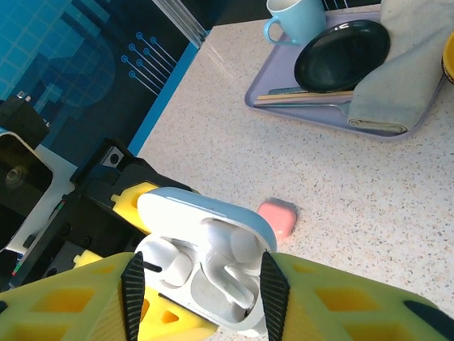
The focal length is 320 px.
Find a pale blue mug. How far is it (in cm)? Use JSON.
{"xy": [295, 6], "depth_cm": 51.8}
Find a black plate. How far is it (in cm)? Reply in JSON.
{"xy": [340, 57], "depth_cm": 52.1}
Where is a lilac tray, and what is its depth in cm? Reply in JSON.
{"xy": [275, 74], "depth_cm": 61.2}
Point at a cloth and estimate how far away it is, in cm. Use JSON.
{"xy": [392, 97], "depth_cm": 41.0}
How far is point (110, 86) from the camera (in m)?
0.792
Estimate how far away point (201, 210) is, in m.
0.117
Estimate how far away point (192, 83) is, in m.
0.791
